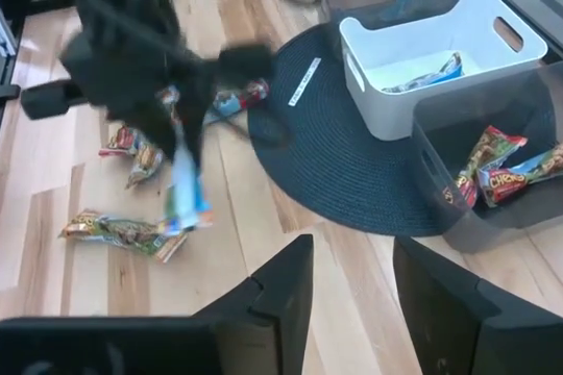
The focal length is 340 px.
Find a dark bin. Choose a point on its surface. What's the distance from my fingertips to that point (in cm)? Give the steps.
Where the fingertips would meet: at (355, 247), depth ~ 10.9 cm
Dark bin: at (548, 103), depth ~ 37.5 cm
Forward = object depth - fingertip depth = 37.5 - 10.9 = 26.6 cm
Right of the fingertips ~ 24.2 cm
Down from the fingertips ~ -11.4 cm
Straight-line distance = sqrt(forward**2 + right**2 + down**2) = sqrt(26.6**2 + 24.2**2 + (-11.4)**2) = 37.7 cm
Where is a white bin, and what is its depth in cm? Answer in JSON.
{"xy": [394, 53], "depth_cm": 45.0}
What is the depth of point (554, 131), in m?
0.386
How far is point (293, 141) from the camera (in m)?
0.406
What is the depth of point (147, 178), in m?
0.390
